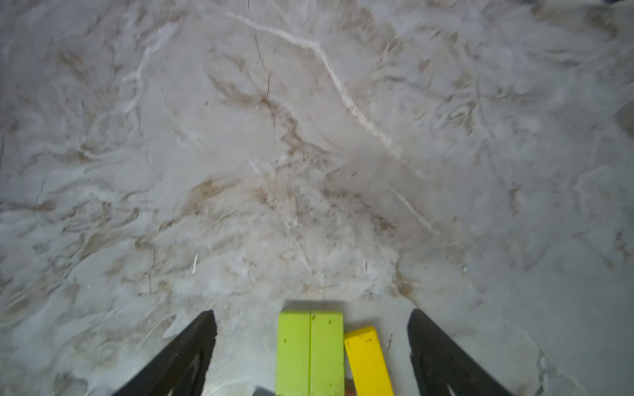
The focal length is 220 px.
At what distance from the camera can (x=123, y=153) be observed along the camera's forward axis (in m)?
0.27

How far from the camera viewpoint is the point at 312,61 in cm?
28.7

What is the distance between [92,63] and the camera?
0.993ft

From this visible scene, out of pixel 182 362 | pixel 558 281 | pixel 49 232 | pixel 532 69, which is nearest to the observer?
pixel 182 362

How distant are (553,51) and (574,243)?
8.72 inches

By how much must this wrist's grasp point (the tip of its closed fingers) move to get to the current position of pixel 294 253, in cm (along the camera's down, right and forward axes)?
(0.6, -2.0, 13.7)

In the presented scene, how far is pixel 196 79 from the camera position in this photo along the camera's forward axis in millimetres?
289

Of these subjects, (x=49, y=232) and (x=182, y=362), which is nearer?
(x=182, y=362)

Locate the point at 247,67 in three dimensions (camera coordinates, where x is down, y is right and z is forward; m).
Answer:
(-0.156, -0.085, 0.290)

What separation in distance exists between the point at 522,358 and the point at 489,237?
0.10m

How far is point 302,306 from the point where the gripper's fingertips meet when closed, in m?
0.14

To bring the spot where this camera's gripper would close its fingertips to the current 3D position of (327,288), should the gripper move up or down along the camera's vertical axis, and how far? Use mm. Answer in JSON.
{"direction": "down", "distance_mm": 36}

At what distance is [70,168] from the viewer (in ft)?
0.87

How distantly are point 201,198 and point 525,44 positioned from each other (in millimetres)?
435

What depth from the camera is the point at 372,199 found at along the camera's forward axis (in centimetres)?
24.3

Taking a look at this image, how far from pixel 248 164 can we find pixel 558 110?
1.179 feet

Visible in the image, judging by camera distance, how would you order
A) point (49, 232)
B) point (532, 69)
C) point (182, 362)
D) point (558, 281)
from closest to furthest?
point (182, 362) < point (558, 281) < point (49, 232) < point (532, 69)

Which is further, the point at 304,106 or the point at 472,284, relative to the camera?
the point at 304,106

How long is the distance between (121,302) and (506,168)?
0.43m

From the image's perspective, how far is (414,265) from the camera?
0.23m

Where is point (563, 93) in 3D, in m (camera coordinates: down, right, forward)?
(-0.111, 0.293, 0.258)

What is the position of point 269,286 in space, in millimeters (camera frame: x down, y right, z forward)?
(86, -44, 226)

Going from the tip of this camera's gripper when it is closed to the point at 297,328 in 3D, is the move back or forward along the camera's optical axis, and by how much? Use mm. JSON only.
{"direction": "forward", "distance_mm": 107}

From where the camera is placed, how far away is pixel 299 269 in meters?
0.23

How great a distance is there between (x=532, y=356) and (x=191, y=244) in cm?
34.4

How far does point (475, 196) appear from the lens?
239 millimetres
